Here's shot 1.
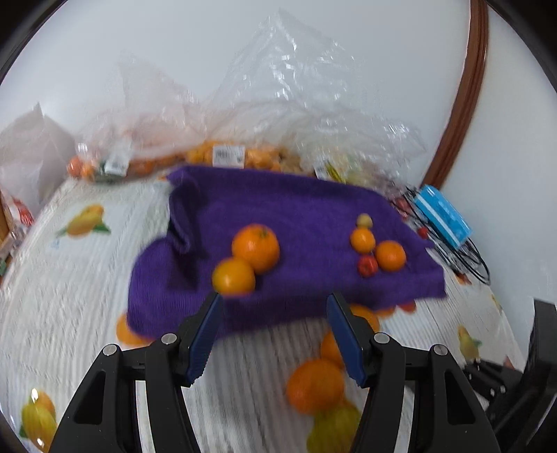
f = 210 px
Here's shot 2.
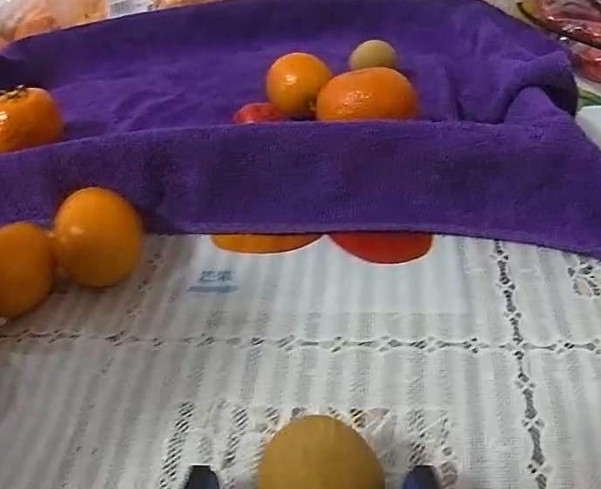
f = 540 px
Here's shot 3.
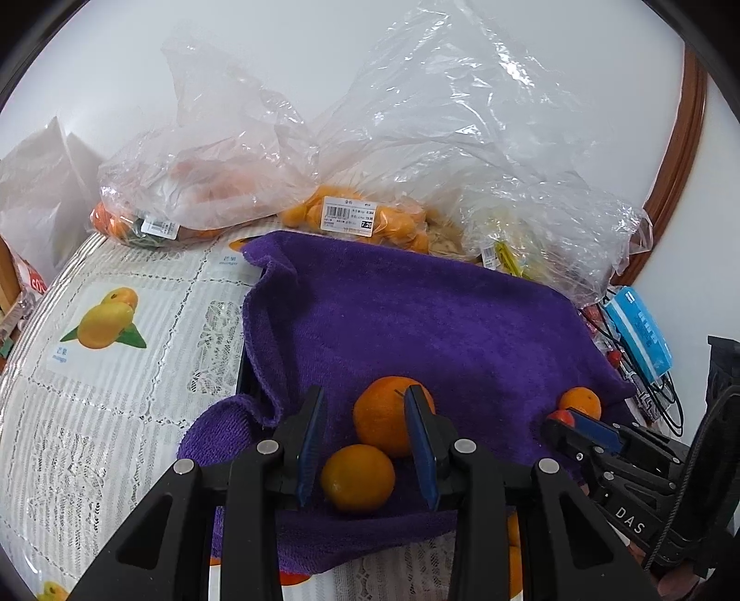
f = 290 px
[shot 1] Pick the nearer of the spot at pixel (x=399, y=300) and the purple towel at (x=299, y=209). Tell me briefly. The nearer one is the spot at pixel (x=399, y=300).
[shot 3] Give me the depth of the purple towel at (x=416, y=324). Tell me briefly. 23.0cm from the camera.
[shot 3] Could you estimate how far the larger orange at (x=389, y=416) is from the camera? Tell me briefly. 12.9cm from the camera.
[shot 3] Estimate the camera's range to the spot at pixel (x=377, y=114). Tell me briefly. About 14.1cm from the camera.
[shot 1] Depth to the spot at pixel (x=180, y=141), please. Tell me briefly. That's 22.5cm.
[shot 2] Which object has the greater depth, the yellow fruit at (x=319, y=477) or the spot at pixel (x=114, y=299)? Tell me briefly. Farther: the spot at pixel (x=114, y=299)
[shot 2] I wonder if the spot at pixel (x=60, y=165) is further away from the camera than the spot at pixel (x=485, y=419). Yes.
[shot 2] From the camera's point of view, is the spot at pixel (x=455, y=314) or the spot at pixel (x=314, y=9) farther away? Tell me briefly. The spot at pixel (x=314, y=9) is deeper.
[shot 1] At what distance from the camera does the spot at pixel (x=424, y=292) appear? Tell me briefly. Approximately 22.5cm.
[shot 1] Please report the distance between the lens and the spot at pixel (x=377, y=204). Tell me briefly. 34.8cm.
